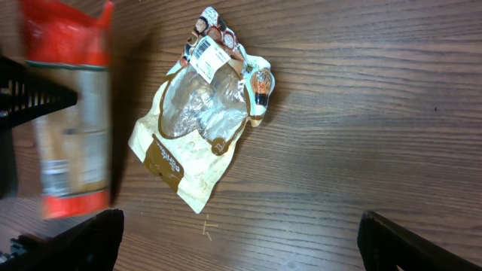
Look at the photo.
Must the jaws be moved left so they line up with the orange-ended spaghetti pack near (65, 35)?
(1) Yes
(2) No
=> 1
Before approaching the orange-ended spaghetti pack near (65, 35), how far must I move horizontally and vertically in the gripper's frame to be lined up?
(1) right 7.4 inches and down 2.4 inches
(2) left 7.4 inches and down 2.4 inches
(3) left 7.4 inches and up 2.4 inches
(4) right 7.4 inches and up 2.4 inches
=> 3
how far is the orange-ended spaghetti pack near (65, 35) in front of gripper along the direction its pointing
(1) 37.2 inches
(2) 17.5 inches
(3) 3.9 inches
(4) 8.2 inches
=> 4
